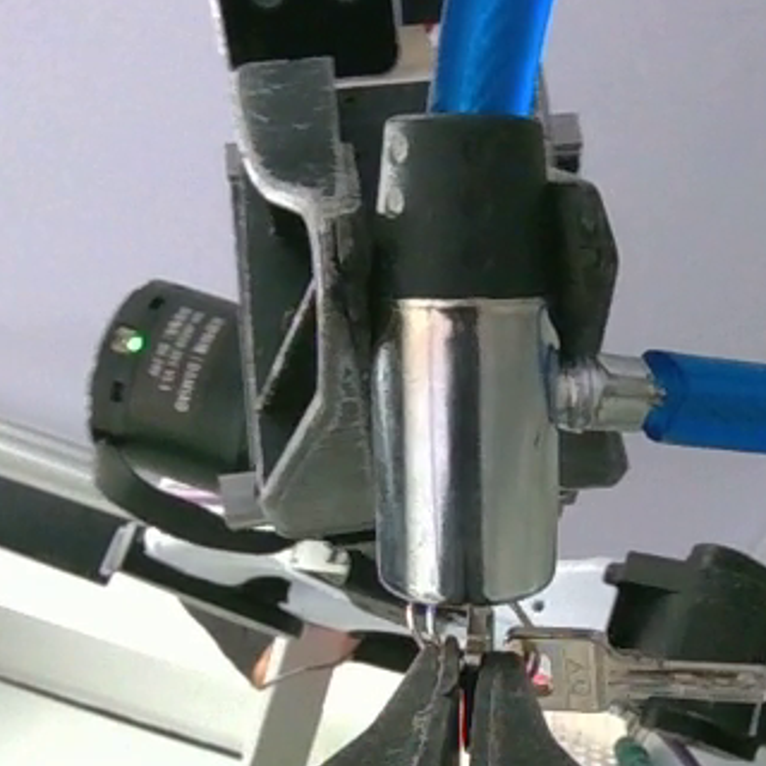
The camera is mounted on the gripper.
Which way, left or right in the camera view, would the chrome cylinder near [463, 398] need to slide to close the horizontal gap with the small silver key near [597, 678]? Right.
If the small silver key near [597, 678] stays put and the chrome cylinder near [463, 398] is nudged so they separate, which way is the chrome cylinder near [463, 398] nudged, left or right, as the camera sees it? Left.
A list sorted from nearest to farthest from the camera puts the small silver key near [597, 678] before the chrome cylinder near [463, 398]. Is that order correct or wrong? Wrong.
